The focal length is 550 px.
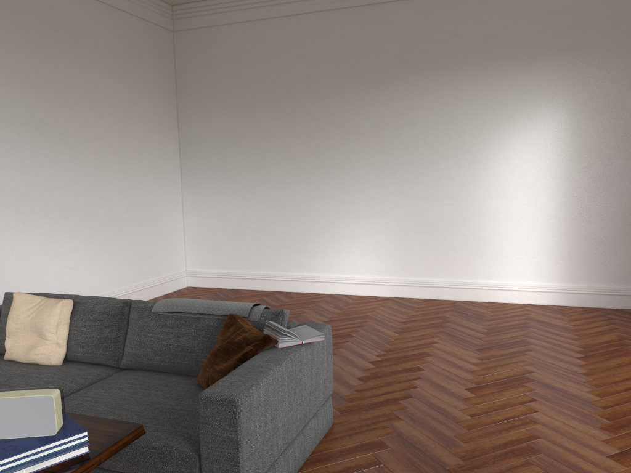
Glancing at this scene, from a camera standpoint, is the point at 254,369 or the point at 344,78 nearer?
the point at 254,369

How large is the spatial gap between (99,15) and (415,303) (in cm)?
505

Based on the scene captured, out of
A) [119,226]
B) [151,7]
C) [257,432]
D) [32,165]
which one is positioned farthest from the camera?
[151,7]

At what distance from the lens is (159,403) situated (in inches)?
112

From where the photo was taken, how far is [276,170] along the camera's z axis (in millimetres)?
7422

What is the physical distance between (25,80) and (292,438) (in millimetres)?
4623

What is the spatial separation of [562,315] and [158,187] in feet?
17.4

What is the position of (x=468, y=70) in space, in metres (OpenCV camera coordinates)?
(1.79, -2.09, 6.43)

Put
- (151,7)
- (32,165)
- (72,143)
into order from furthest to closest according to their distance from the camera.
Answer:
(151,7) > (72,143) > (32,165)

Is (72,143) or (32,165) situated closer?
(32,165)

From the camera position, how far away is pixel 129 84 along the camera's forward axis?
6857mm

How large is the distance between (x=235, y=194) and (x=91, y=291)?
2.36 m

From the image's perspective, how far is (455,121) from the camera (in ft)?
21.5

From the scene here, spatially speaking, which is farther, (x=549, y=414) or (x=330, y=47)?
(x=330, y=47)

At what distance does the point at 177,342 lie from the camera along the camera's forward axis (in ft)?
11.0

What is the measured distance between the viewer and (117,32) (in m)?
6.64

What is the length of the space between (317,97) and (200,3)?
2.14m

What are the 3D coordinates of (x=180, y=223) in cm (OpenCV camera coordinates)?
(-196, -36, 797)

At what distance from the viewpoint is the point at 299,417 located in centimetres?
291

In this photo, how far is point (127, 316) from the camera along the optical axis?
3.59m

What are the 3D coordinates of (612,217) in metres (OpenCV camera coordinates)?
(3.31, -0.35, 6.10)

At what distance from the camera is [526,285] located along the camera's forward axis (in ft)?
21.3

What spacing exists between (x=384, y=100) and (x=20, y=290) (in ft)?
15.2
